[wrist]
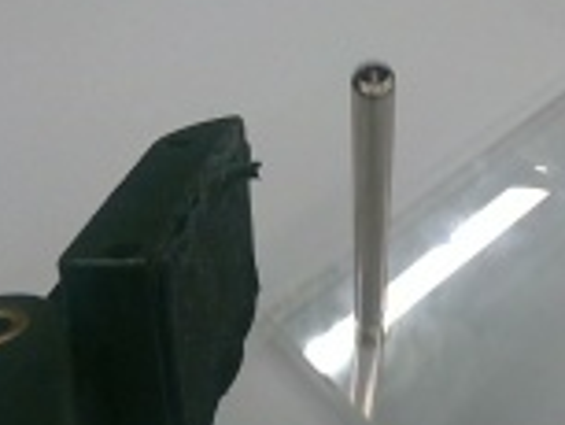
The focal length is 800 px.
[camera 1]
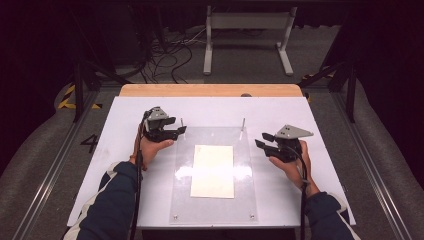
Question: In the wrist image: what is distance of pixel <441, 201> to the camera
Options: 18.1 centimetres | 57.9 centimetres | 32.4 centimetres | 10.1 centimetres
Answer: 18.1 centimetres

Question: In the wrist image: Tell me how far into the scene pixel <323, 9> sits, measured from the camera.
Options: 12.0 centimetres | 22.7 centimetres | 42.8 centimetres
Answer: 22.7 centimetres

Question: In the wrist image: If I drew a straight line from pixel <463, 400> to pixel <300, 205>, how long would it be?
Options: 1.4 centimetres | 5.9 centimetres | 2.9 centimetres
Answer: 5.9 centimetres

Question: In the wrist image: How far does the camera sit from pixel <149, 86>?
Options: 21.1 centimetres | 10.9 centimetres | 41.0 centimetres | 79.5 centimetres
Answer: 21.1 centimetres

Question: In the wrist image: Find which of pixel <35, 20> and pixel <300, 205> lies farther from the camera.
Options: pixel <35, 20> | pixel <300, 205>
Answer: pixel <35, 20>

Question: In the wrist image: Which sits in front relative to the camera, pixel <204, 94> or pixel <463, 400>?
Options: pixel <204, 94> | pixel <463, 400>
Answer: pixel <463, 400>

